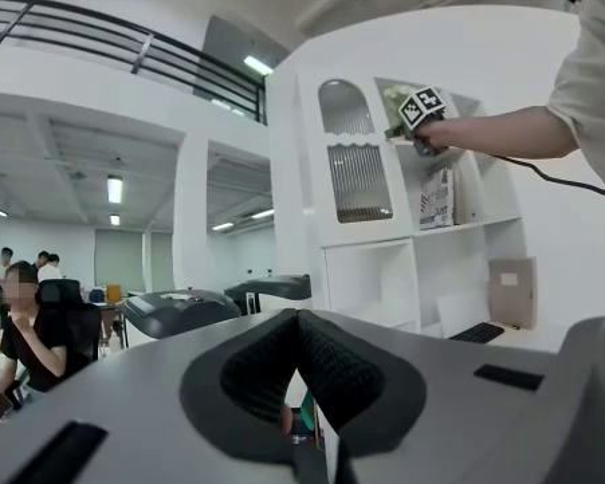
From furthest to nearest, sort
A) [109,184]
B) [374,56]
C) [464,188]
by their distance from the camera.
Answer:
[109,184] > [374,56] > [464,188]

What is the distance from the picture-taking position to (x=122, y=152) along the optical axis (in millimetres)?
1821

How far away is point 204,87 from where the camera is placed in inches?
69.43

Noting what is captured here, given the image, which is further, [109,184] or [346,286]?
[109,184]

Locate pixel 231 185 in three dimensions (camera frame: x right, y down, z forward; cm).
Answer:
(-130.2, -101.0, 346.8)

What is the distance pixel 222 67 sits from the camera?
6.219 feet

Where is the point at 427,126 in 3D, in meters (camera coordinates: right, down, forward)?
(0.297, -0.259, 0.385)

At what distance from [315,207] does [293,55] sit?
2643 mm

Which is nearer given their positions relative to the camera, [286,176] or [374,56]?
[374,56]

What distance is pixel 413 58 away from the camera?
106.0 cm

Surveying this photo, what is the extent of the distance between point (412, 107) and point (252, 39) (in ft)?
14.016

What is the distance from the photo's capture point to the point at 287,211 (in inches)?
79.88

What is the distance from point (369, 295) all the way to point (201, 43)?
11.781ft

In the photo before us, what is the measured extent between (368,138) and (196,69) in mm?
2523

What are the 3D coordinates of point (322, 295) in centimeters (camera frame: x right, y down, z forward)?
(5.8, 15.6, 58.8)

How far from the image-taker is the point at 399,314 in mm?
642

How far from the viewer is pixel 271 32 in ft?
8.301

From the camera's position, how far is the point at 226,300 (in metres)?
0.957

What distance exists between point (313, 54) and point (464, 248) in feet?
7.945

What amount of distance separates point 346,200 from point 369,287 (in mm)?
1011

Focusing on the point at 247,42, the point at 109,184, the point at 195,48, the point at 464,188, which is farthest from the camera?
the point at 247,42

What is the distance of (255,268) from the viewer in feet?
18.826

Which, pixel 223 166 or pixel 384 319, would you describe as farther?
pixel 223 166
